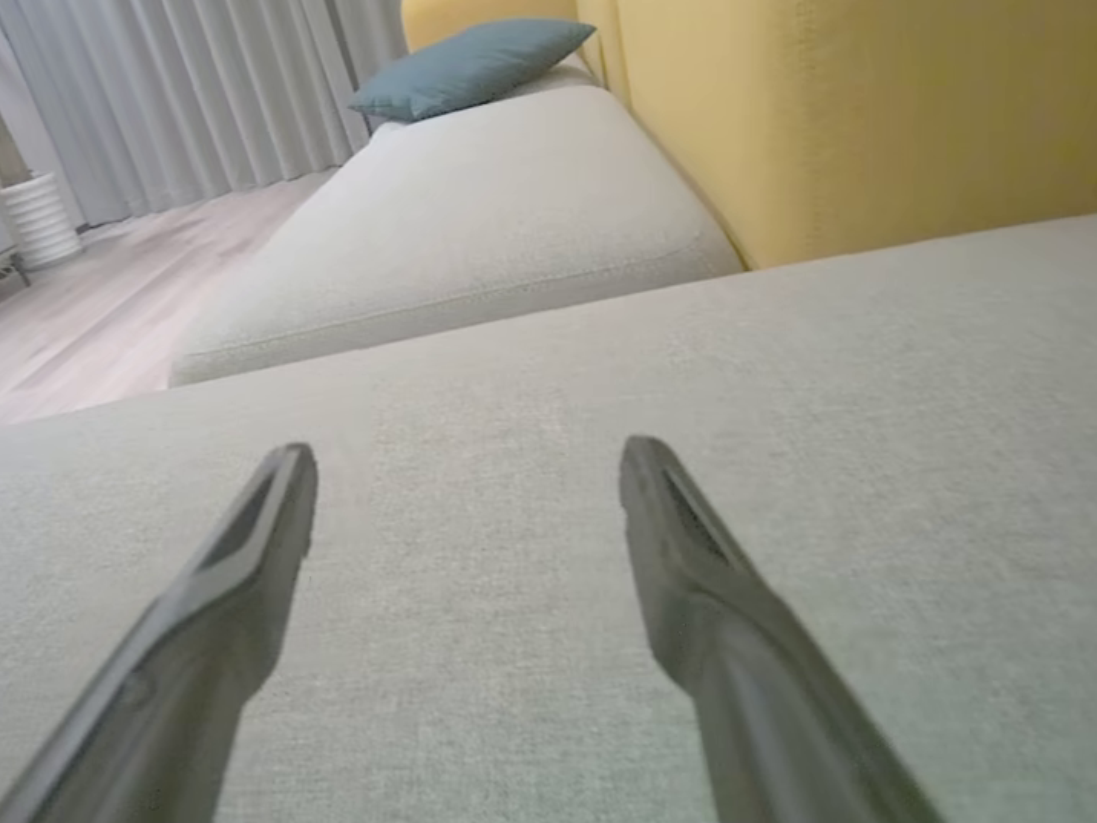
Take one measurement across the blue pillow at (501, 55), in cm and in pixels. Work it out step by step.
True size ≈ 53.0 cm
Edge pixels: (366, 113), (577, 23)
Size in pixels = sqrt((577 - 366)^2 + (113 - 23)^2) = 229 px
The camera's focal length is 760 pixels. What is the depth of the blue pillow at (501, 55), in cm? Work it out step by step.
Depth = focal length * true size / size in pixels = 760 * 53.0 / 229 = 175.9 cm
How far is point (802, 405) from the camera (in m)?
0.300
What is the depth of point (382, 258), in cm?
73.7
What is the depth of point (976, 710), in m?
0.181
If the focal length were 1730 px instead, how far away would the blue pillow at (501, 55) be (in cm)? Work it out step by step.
Depth = focal length * true size / size in pixels = 1730 * 53.0 / 229 = 400.4 cm
